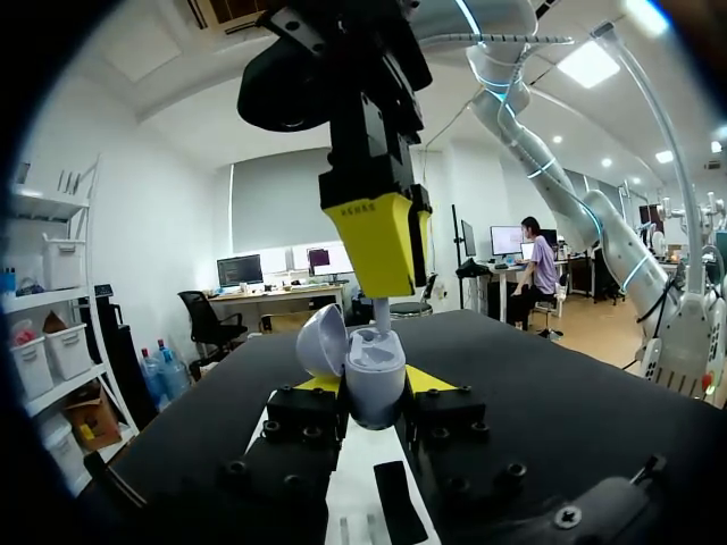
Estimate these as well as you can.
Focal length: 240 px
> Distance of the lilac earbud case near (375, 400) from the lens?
88 mm
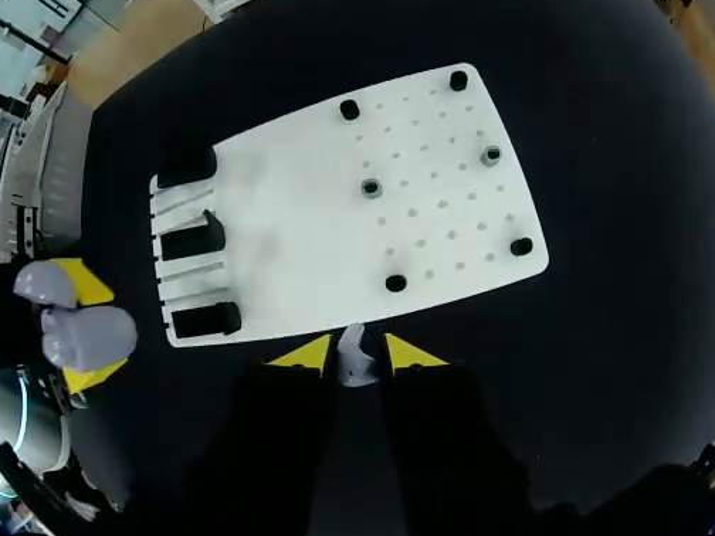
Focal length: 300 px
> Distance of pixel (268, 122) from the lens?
203 mm
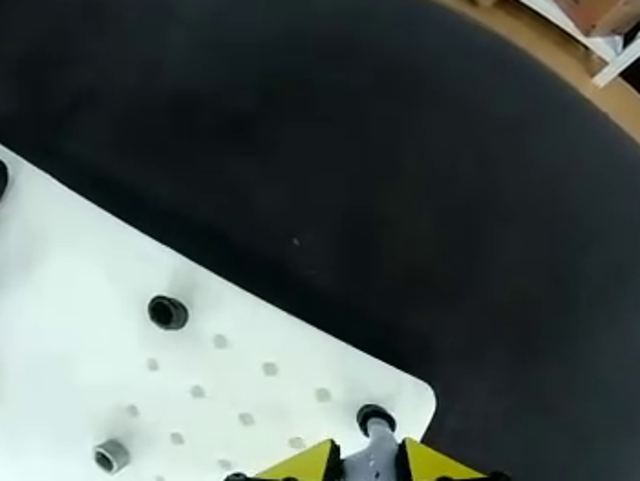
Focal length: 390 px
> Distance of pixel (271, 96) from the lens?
158 mm
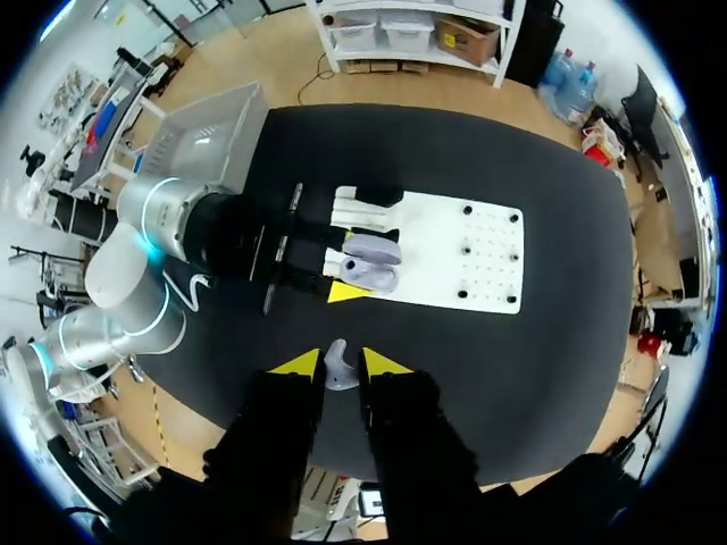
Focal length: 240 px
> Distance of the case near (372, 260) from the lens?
191 mm
